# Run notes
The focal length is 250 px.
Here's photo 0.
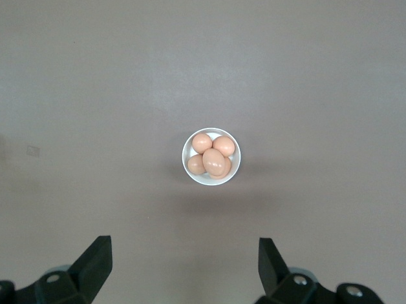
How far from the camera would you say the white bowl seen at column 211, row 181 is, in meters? 0.525 m
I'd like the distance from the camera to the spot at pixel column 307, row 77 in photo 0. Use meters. 0.528 m
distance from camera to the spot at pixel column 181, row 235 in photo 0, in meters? 0.586 m
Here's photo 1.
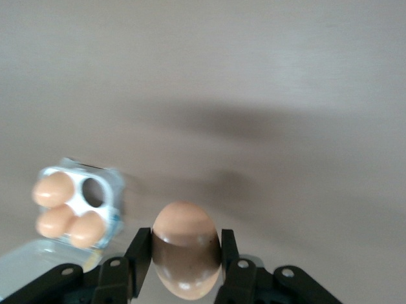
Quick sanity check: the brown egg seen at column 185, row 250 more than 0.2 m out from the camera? no
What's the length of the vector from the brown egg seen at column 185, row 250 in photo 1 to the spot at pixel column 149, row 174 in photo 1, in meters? 0.193 m
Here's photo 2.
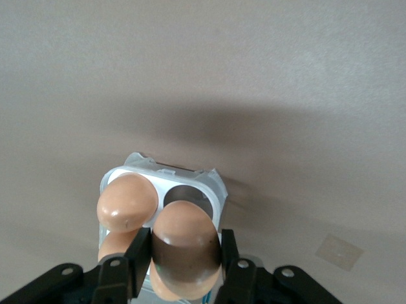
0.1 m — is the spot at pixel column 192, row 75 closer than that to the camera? no
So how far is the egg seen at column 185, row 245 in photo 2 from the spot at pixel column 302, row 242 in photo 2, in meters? 0.120 m
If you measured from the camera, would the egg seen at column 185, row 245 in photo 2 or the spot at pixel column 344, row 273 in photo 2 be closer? the egg seen at column 185, row 245 in photo 2
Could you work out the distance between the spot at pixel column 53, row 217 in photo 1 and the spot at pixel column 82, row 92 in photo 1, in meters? 0.162 m
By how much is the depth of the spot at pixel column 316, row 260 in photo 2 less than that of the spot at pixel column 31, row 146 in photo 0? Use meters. 0.361 m
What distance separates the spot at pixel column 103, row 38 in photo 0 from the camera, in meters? 0.531 m
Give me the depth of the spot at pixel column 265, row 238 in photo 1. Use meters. 0.302 m
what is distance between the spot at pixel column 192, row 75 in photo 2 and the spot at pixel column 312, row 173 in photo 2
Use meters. 0.123 m
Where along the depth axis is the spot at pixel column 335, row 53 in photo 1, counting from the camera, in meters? 0.242 m
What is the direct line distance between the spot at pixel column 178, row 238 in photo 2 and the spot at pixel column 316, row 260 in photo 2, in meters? 0.137 m
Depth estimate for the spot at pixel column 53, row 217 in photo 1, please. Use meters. 0.307 m
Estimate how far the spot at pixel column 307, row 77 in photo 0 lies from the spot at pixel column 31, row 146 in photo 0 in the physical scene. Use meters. 0.634 m
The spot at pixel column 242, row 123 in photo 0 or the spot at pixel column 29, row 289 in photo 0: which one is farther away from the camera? the spot at pixel column 242, row 123 in photo 0
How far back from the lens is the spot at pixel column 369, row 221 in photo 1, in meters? 0.268 m
